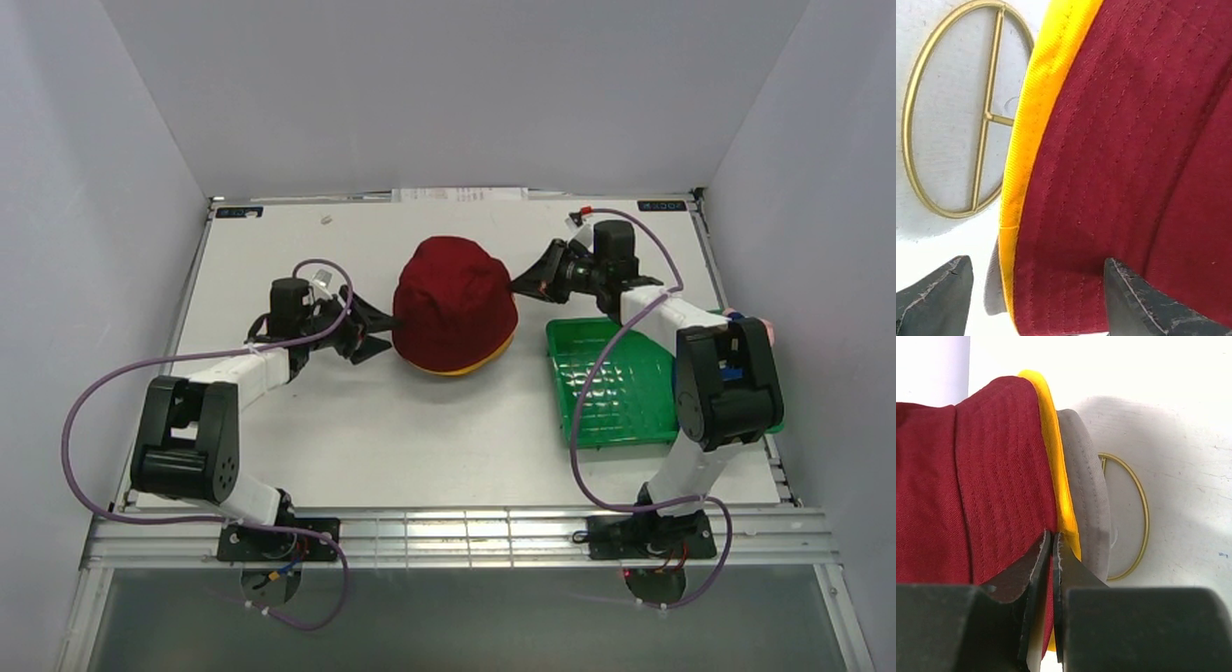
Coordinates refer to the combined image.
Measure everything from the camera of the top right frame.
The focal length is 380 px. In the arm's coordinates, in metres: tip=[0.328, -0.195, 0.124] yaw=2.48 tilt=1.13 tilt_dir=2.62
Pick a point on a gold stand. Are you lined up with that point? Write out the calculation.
Gold stand: pixel (956, 112)
Going straight down, the gripper lands at: (1037, 266)
Error right in the picture ≈ 0.085 m (measured parallel to the ground, though from here the point appears left of the landing spot)
Error up in the picture ≈ 0.003 m
Picture right, in the arm's axes = (cos(yaw), sin(yaw)) = (cos(2.48), sin(2.48)) = (-0.789, 0.614)
Picture up, in the arm's axes = (-sin(yaw), cos(yaw)) = (-0.614, -0.789)
Move = error right × picture right + error up × picture up = 0.085 × (-0.789, 0.614) + 0.003 × (-0.614, -0.789) = (-0.069, 0.050) m
New position = tip + move = (0.328, -0.195) + (-0.069, 0.050) = (0.259, -0.145) m
Length of the move = √((-0.069)² + 0.050²) = 0.085 m
Lined up (within 0.02 m)? 0.085 ≥ 0.02, so no
